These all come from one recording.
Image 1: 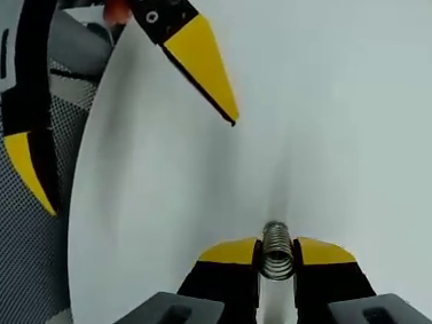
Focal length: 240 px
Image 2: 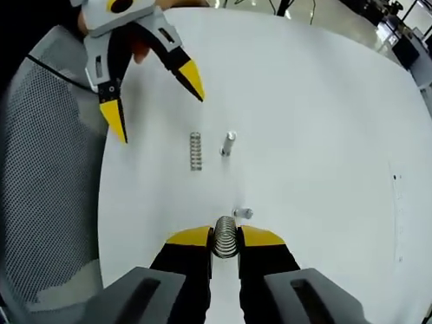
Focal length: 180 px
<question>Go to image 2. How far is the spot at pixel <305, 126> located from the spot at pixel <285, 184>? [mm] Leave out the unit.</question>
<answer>112</answer>
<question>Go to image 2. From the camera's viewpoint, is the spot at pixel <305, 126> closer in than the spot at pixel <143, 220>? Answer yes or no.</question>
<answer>no</answer>
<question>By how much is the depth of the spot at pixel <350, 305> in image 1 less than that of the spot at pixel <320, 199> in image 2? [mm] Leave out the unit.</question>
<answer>199</answer>
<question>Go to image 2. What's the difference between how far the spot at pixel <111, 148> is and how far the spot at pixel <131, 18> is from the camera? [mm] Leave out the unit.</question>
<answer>117</answer>
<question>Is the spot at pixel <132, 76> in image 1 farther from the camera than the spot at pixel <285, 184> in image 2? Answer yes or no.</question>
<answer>no</answer>
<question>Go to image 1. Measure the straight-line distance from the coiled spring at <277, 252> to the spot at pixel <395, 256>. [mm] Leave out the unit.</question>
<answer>113</answer>
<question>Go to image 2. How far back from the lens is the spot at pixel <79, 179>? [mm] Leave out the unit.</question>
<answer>233</answer>
